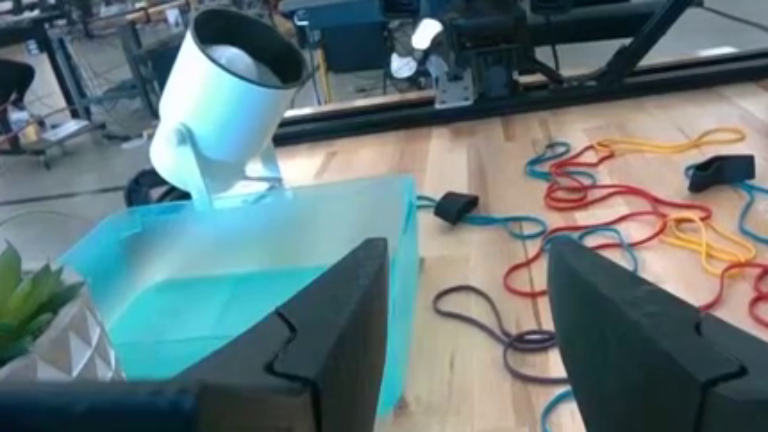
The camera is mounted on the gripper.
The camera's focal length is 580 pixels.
Question: In order to align with the white patterned plant pot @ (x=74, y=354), should the arm translate left or right?
Answer: left

Question: In the left-right direction, how far is the mint-green bin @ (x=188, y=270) from the fingers?
Answer: left 17.0 centimetres

Question: How far does the arm still need to advance before the fingertips are even with the white patterned plant pot?
Answer: 8.4 centimetres

